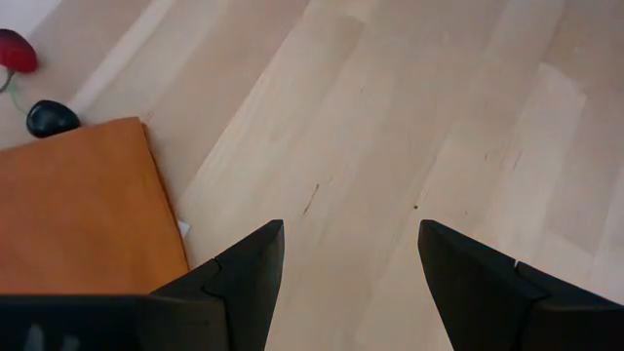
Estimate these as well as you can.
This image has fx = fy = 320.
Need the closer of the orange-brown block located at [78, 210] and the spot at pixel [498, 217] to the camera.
orange-brown block located at [78, 210]
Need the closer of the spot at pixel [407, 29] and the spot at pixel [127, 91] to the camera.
spot at pixel [127, 91]
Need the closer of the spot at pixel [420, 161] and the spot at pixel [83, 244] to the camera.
spot at pixel [83, 244]
